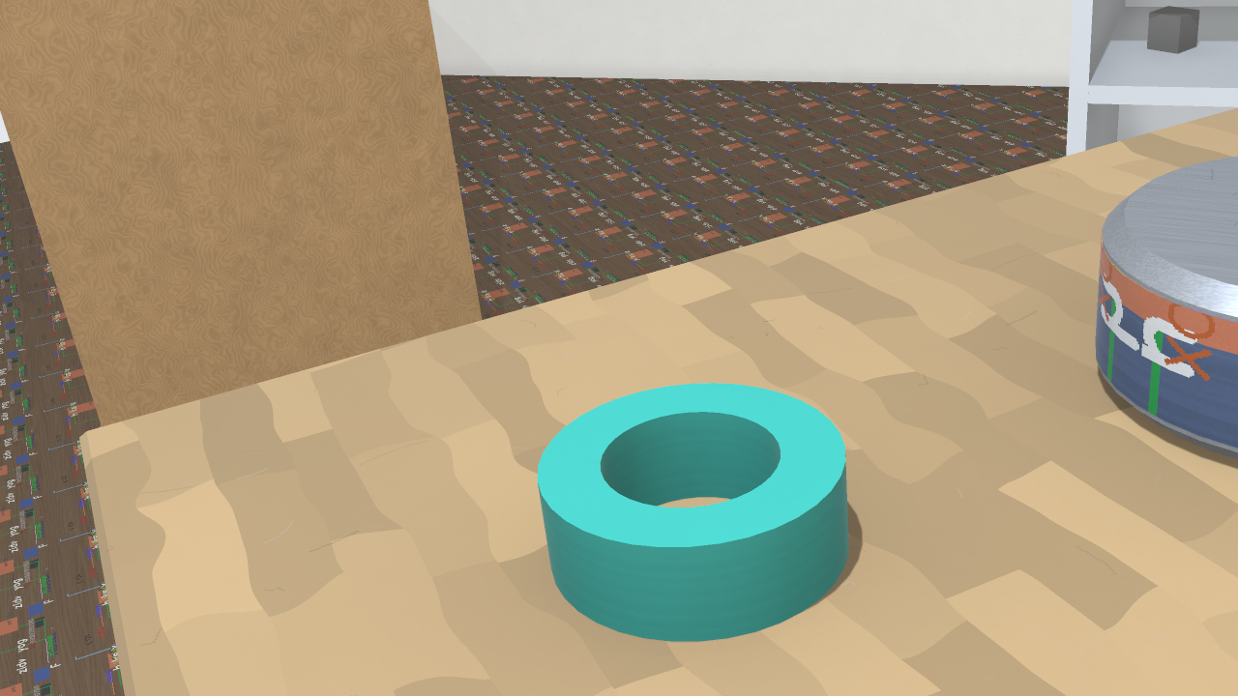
**How far off is pixel (138, 563) from whoever took this picture in cm? A rough figure will do. Reply in plain English.**
Depth: 26 centimeters.

**Do you think pixel (562, 543) or pixel (854, 88) is closer to the camera? Reply in plain English.**
Should be pixel (562, 543).

**For this image, determine the depth of pixel (931, 690). Use cm. A rough figure will do. Reply in plain English.**
The camera is 21 centimeters from pixel (931, 690).

**Pixel (749, 434) is how far from the camera in cm? A rough figure will do. Reply in plain English.**
25 centimeters from the camera.

**checking depth order, pixel (818, 580) or pixel (1091, 328) nearer the camera? Reply in plain English.**
Pretty sure it's pixel (818, 580).

